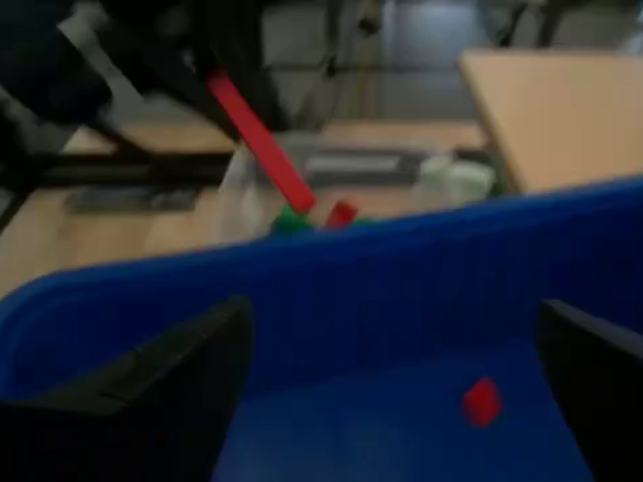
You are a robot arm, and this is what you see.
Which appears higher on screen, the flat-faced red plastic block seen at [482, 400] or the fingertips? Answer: the fingertips
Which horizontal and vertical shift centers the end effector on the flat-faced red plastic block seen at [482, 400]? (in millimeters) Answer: 110 millimeters to the right; 242 millimeters down
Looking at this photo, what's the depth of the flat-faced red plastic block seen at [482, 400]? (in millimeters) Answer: 428 millimeters
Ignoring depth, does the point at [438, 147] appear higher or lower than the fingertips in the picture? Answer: higher
